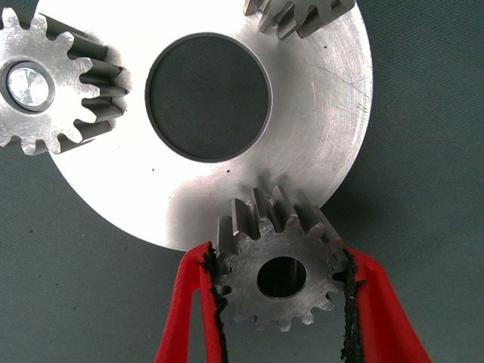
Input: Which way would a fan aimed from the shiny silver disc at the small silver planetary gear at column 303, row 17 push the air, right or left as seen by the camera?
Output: Right
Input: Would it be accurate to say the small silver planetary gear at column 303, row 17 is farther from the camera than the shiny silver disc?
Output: No
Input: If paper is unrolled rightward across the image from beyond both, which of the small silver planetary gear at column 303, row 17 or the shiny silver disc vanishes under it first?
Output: The shiny silver disc
